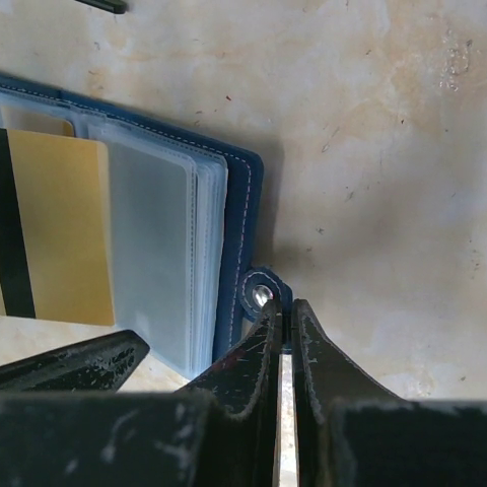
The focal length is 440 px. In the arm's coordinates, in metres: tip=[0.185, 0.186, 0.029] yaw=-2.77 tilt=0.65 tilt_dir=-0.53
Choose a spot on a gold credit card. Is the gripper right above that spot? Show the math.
Gold credit card: pixel (33, 172)
Where the gripper would land: (311, 285)
Error right in the picture ≈ -0.101 m
Error up in the picture ≈ 0.038 m
Picture right, in the arm's axes = (cos(yaw), sin(yaw)) = (cos(-2.77), sin(-2.77)) = (-0.932, -0.363)
Picture up, in the arm's axes = (-sin(yaw), cos(yaw)) = (0.363, -0.932)
Move = error right · picture right + error up · picture up = -0.101 · (-0.932, -0.363) + 0.038 · (0.363, -0.932) = (0.108, 0.001) m
Target = tip + move = (0.185, 0.186) + (0.108, 0.001) = (0.293, 0.187) m
Distance to move = √(0.108² + 0.001²) = 0.108 m
Lined up (within 0.02 m)? 0.108 ≥ 0.02, so no
